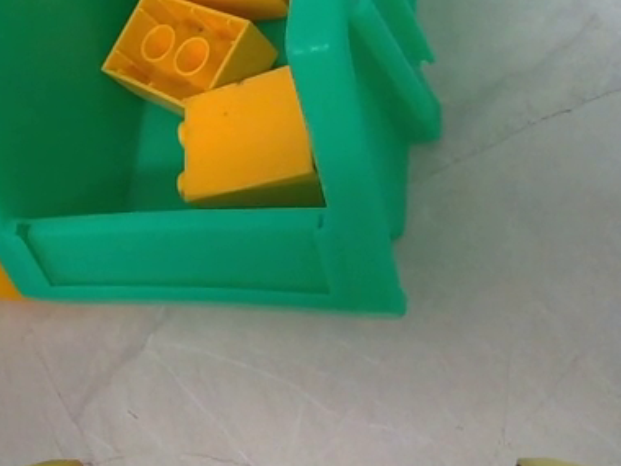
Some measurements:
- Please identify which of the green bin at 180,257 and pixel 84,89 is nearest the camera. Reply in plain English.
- Depth-wise, of the green bin at 180,257 and pixel 84,89, the nearer is the green bin at 180,257.
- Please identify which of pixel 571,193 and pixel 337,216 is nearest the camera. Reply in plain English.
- Depth-wise, of pixel 571,193 and pixel 337,216, the nearer is pixel 337,216.
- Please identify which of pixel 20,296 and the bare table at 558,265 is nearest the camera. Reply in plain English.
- Depth-wise, of pixel 20,296 and the bare table at 558,265, the nearer is the bare table at 558,265.
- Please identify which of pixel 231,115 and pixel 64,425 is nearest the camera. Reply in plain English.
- Depth-wise, of pixel 231,115 and pixel 64,425, the nearer is pixel 231,115.
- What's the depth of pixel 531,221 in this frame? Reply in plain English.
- Pixel 531,221 sits 16.5 cm from the camera.
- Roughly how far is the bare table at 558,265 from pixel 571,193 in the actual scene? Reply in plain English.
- As the crow flies, the bare table at 558,265 to pixel 571,193 is 1.9 cm.
